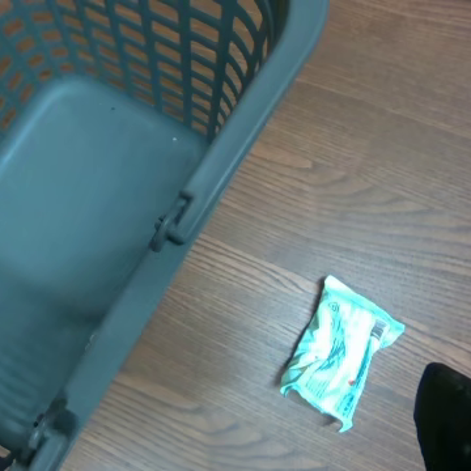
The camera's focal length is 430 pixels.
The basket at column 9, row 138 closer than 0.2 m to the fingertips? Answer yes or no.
No
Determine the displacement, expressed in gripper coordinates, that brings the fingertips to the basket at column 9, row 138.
0.194 m to the left / 0.035 m down / 0.396 m forward
